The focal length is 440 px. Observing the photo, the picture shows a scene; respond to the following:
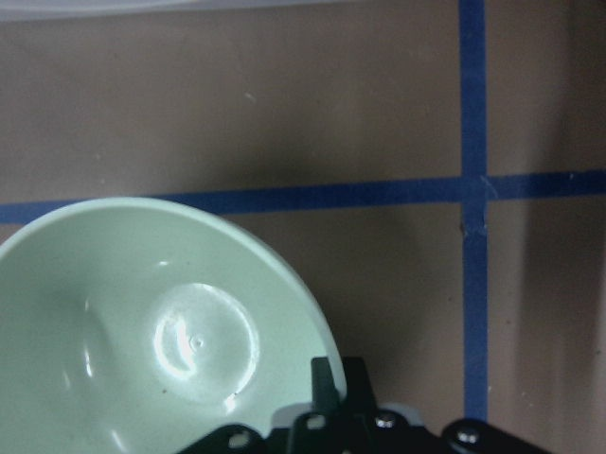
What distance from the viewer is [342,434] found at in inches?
4.32

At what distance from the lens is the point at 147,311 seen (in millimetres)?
186

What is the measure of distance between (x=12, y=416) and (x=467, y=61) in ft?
0.70

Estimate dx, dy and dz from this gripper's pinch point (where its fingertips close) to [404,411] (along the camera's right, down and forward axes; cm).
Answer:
(2.3, 0.7, -0.5)

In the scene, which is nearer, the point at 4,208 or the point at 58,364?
the point at 58,364

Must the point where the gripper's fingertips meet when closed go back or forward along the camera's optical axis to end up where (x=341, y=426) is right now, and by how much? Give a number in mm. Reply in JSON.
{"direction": "back", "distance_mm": 46}

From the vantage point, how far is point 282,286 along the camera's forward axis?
6.71 inches

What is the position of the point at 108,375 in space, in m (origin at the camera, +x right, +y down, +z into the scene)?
(-0.083, 0.063, 0.181)

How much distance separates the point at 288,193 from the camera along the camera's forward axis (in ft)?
0.60

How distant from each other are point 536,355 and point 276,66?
0.16 meters

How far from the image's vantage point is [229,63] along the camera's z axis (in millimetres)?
178

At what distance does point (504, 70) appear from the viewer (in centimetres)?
17.0

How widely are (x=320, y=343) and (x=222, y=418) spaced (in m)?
0.06

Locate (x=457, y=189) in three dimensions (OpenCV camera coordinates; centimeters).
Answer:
(6.0, -1.4, 17.7)

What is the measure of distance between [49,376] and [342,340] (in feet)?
0.38

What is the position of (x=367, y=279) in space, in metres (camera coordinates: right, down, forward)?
(0.025, 0.023, 0.184)

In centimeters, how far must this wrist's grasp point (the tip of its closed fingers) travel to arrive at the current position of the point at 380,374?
3.6

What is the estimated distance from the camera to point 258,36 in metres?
0.17

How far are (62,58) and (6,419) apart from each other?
0.462ft

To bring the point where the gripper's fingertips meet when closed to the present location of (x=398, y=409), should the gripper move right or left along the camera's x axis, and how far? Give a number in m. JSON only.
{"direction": "right", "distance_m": 0.022}

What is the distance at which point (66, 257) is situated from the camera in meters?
0.16

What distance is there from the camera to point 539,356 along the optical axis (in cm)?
18.4

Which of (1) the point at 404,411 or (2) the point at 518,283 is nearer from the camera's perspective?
(1) the point at 404,411

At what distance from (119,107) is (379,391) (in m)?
0.16
